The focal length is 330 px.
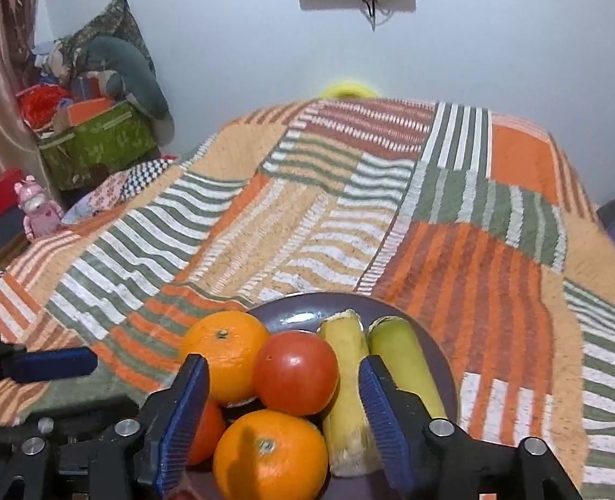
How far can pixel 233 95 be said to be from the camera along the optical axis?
1324 millimetres

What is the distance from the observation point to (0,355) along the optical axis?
112mm

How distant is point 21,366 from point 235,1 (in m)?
1.410

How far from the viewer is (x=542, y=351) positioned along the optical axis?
0.212 metres

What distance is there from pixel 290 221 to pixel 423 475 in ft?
1.094

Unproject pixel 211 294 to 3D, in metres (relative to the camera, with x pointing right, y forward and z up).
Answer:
(-0.092, 0.310, -0.042)

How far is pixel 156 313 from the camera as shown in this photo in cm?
29.5

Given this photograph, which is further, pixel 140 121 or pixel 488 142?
pixel 140 121

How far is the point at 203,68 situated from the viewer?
1268 mm

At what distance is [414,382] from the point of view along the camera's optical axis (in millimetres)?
173

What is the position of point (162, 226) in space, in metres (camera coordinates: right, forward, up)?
(-0.182, 0.394, 0.033)

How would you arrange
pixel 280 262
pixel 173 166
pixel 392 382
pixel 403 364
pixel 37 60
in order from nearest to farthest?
pixel 392 382 → pixel 403 364 → pixel 280 262 → pixel 173 166 → pixel 37 60

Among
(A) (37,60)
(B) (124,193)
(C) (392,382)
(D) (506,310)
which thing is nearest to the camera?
(C) (392,382)

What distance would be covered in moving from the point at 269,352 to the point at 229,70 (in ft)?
4.553

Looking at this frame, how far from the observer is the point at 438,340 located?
240 millimetres

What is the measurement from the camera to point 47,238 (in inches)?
13.72

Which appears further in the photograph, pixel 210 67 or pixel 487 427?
pixel 210 67

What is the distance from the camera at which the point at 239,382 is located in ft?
0.618

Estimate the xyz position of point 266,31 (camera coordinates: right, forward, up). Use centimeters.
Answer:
(-13.9, 110.3, 86.3)

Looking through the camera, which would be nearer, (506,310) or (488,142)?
(506,310)

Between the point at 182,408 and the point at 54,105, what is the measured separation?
1.714 meters

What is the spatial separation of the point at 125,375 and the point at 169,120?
1552 mm

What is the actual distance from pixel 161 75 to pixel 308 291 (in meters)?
1.518
